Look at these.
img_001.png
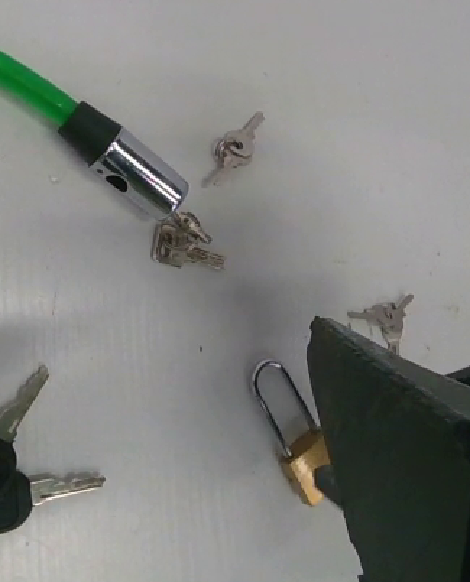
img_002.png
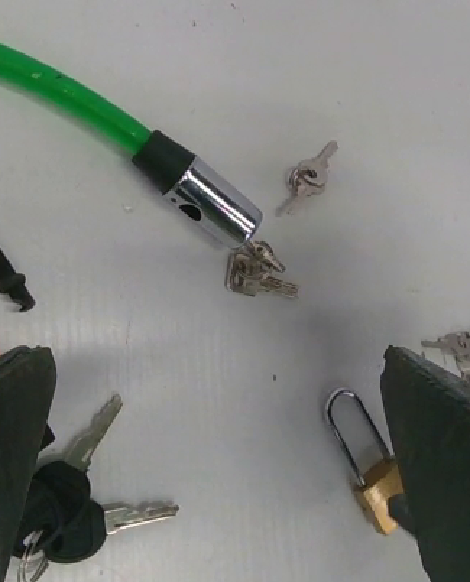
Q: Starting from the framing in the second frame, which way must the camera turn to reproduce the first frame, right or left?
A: right
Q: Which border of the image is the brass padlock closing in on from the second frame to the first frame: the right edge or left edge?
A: left edge
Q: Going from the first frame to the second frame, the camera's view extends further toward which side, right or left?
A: left
